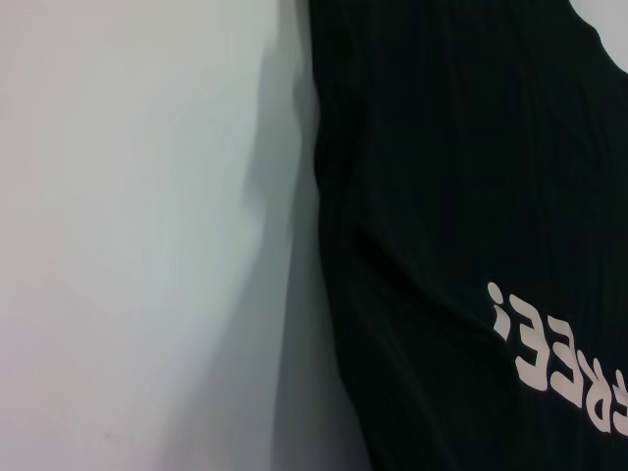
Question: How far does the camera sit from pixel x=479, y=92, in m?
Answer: Approximately 0.413 m.

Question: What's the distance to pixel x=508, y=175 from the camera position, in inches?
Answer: Approximately 15.8 in.

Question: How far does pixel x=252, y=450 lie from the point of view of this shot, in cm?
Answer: Approximately 19.6 cm.

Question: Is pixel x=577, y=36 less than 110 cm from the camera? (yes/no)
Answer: Yes.

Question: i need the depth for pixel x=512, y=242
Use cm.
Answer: Approximately 37.4 cm.

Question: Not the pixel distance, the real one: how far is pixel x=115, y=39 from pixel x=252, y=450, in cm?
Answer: Approximately 15.2 cm.

